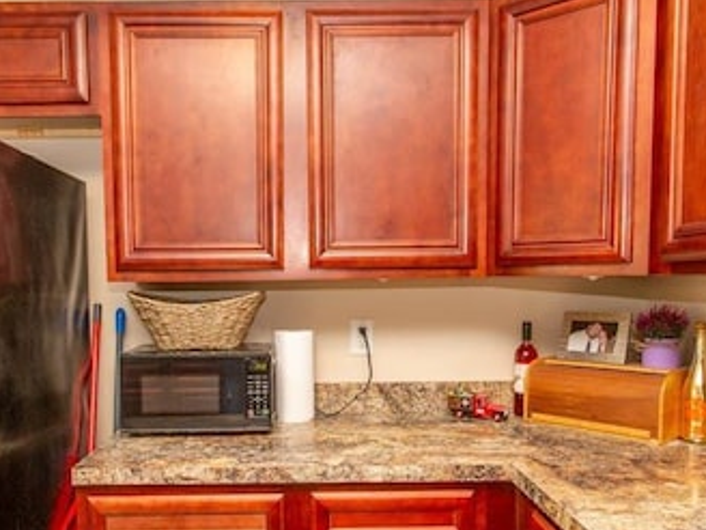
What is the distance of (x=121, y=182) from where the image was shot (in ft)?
5.90

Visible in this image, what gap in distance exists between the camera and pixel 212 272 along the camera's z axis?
1.85 meters

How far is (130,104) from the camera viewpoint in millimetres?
1815

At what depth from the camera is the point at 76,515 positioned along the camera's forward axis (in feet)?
5.30

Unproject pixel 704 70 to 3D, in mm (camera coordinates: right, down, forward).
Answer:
(713, -389, 1485)

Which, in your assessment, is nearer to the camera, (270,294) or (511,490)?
(511,490)

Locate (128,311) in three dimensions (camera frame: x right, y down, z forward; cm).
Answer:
(-74, 15, 216)

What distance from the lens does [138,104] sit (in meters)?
1.82

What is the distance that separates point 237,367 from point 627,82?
1197 millimetres

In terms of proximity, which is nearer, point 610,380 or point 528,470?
point 528,470

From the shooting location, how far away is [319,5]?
6.12 feet

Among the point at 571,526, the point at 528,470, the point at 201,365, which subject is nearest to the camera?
the point at 571,526

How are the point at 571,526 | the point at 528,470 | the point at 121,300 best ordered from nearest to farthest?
1. the point at 571,526
2. the point at 528,470
3. the point at 121,300

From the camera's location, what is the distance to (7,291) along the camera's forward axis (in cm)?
149

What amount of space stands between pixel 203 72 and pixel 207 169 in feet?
0.83

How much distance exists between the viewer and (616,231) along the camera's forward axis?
1.68 meters

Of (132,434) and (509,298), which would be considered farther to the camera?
(509,298)

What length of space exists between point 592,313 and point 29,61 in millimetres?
1794

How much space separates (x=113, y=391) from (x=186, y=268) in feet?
1.97

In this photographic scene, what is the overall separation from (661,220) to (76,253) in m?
1.59

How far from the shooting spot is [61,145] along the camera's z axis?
2.12 m

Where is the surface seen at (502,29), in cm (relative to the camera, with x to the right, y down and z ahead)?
(39, -61, 189)

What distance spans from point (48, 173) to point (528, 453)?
1456 millimetres
